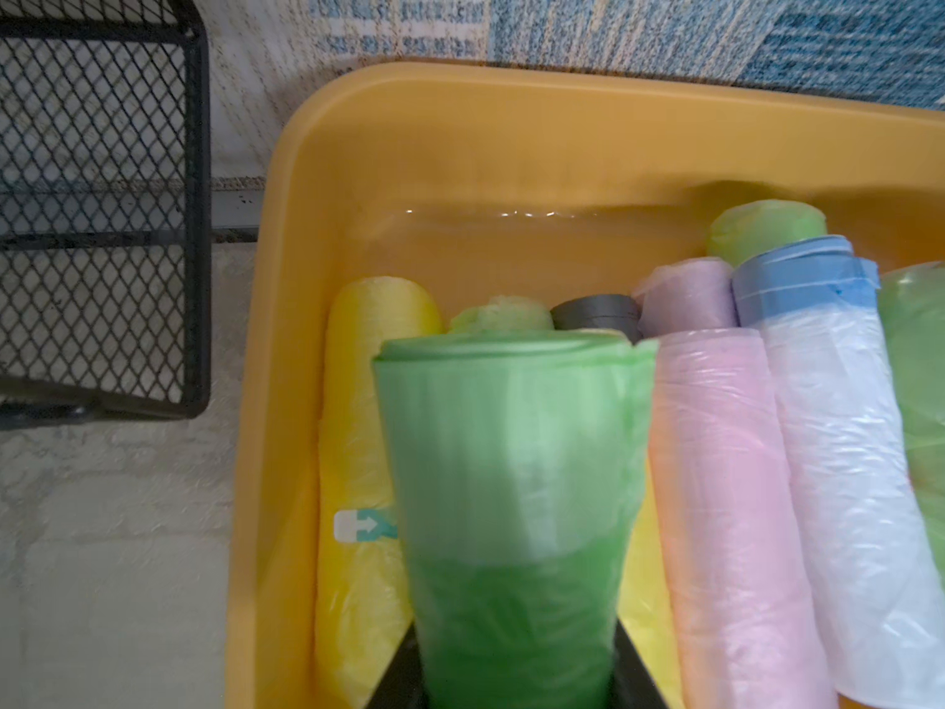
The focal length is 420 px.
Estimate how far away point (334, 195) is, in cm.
17.4
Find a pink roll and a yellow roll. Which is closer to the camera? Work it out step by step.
Pink roll: pixel (759, 691), depth ~ 11.4 cm
Yellow roll: pixel (381, 309), depth ~ 16.2 cm
Comparison: 11.4 < 16.2
Closer: pink roll
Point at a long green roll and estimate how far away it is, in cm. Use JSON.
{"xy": [514, 413], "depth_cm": 5.4}
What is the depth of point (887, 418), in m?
0.14
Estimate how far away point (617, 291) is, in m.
0.21
